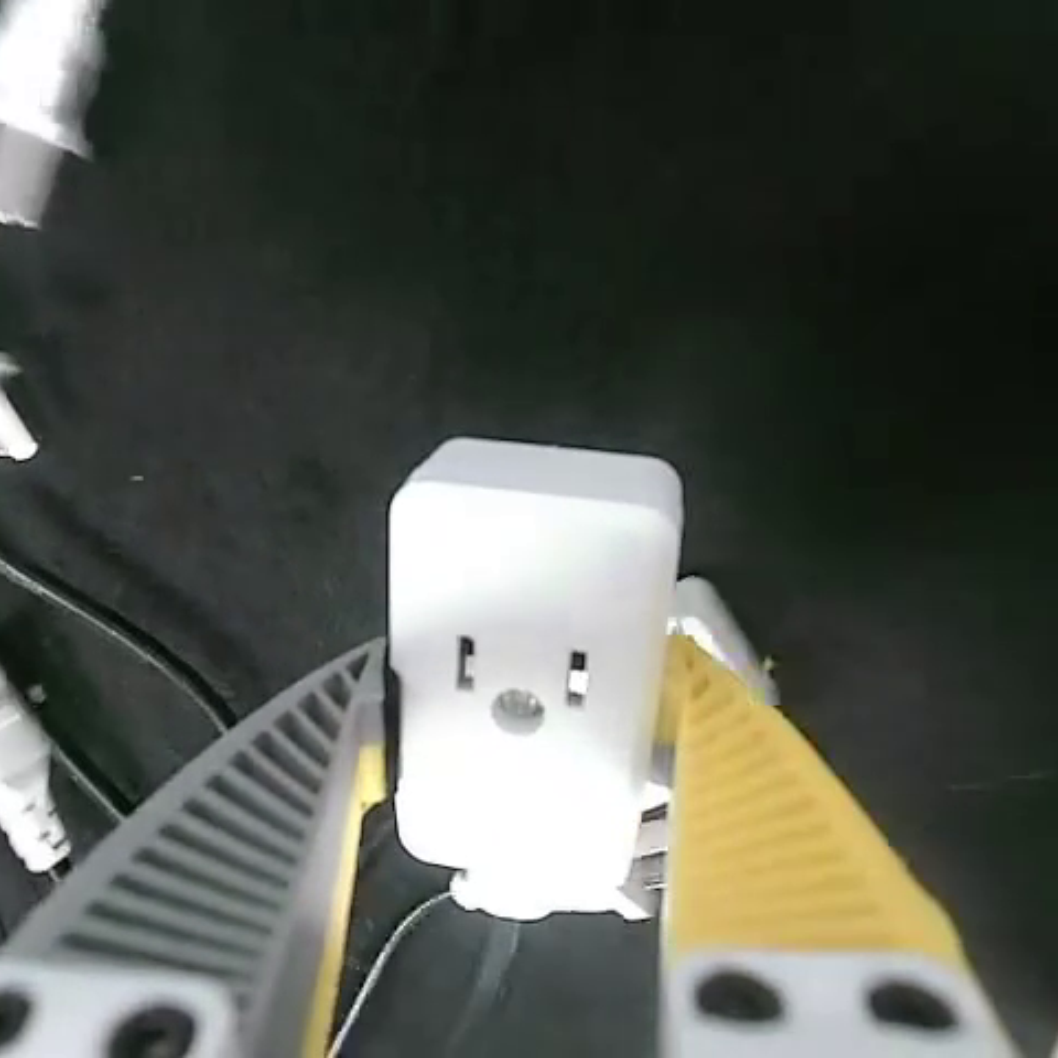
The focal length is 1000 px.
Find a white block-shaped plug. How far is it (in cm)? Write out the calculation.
Position in the image: (532, 556)
Opposite edges: (392, 667), (657, 694)
Size in pixels = sqrt((657 - 392)^2 + (694 - 667)^2) = 266 px
Physical size: about 3.2 cm
Distance from the camera = focal length * physical size / size in pixels = 1000 * 3.2 / 266 = 12.0 cm
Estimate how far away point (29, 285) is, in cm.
19.6
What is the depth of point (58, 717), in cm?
22.4
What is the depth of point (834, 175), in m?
0.16
